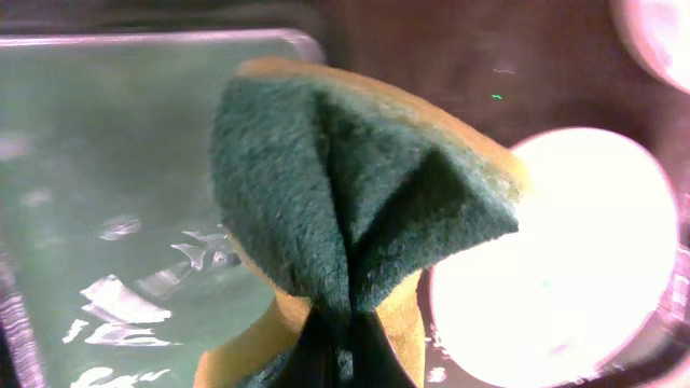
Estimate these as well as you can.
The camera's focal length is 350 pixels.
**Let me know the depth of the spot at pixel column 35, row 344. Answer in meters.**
0.188 m

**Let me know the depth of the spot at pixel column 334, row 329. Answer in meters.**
0.076 m

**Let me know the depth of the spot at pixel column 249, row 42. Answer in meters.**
0.179 m

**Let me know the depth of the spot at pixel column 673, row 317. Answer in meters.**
0.302 m

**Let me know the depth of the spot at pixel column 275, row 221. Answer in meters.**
0.094 m

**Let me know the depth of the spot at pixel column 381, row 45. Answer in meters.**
0.200 m

